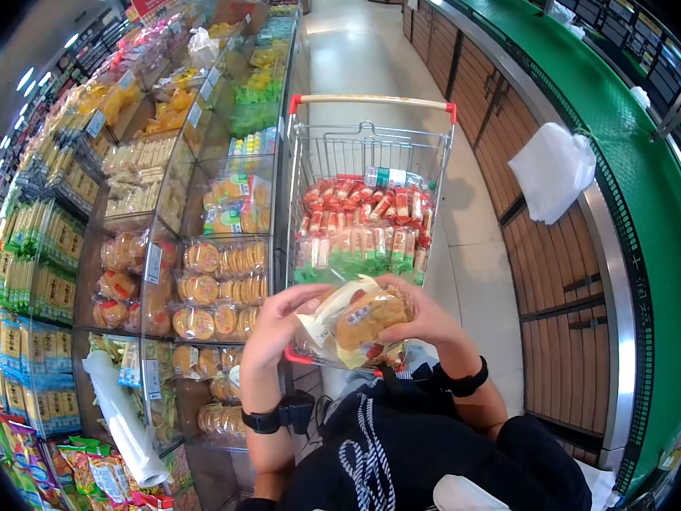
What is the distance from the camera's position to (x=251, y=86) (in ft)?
3.650

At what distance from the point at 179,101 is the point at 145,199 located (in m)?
0.422

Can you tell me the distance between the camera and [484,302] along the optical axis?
4.743 feet

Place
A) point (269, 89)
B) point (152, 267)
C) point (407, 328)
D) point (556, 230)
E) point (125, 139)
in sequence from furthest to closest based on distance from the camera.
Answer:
point (269, 89), point (556, 230), point (125, 139), point (152, 267), point (407, 328)

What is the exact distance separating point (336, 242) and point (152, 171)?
1.977ft

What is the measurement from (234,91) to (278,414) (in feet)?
4.552

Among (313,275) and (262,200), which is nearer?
(313,275)

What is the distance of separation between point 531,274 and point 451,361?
1.210 metres

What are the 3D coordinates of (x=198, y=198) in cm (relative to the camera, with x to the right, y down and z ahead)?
(-49.4, -19.9, 80.4)

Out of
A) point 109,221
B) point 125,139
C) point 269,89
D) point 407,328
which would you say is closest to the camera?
point 407,328

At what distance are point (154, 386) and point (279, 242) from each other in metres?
0.624

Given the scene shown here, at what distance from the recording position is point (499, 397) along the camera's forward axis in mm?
287

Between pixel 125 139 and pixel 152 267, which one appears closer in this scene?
pixel 152 267

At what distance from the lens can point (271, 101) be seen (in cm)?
103.0

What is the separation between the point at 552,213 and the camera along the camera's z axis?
796 mm

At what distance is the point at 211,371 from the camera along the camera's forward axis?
651 mm

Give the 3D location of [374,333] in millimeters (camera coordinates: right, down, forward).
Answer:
(38, 85, 278)

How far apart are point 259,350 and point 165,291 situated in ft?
1.690

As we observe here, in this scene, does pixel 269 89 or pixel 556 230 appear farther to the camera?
pixel 269 89

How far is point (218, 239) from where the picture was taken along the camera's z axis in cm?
75.7

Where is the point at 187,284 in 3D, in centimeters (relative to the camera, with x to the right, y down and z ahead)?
(-43.3, 8.0, 64.9)

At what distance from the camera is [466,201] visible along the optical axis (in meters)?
1.539

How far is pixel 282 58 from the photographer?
3.892ft
